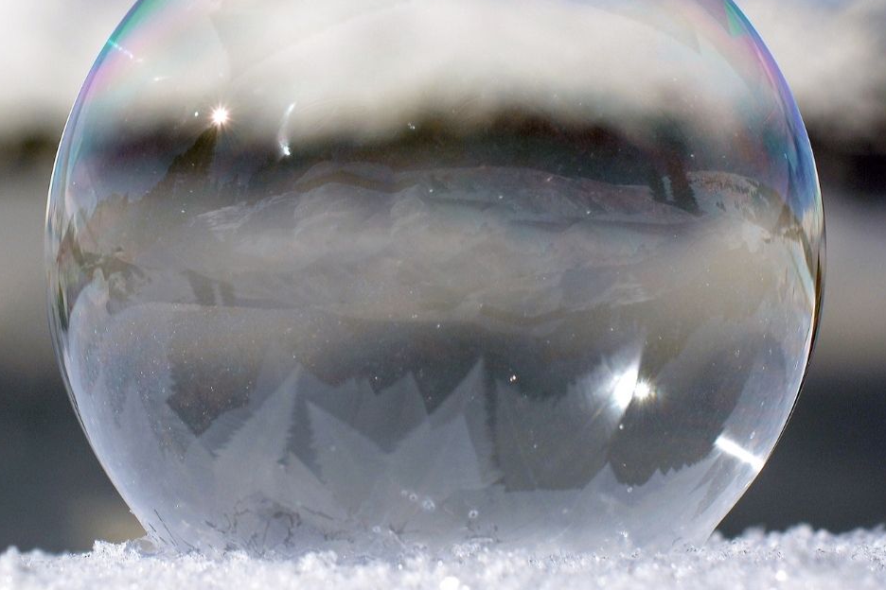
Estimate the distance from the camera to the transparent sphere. around 17.7cm
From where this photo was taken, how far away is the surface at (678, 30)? around 18.8cm
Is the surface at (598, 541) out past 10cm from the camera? yep
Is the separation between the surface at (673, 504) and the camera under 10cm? nope
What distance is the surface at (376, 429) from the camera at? around 17.7cm
